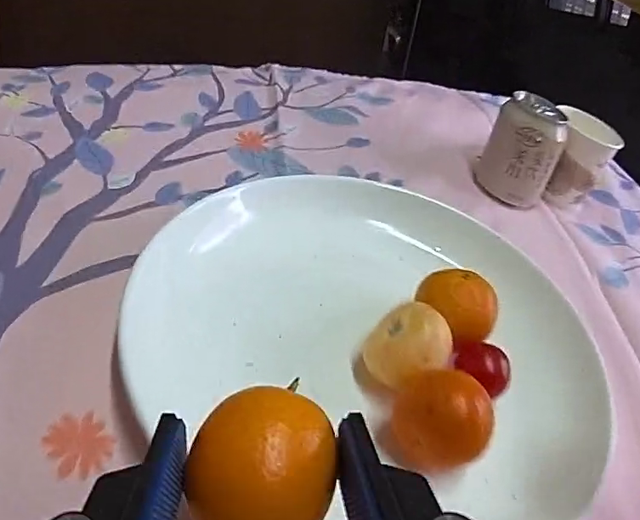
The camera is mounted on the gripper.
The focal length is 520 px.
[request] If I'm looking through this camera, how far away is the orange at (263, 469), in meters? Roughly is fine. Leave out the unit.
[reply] 0.10
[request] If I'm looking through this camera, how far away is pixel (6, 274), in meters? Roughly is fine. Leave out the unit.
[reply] 0.26
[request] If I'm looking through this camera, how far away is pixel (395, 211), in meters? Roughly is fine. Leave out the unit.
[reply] 0.34
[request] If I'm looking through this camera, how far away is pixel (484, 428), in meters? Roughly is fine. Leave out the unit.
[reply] 0.20
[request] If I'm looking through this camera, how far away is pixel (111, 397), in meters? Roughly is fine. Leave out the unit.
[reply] 0.22
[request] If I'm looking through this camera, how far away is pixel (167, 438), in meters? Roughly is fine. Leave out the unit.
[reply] 0.10
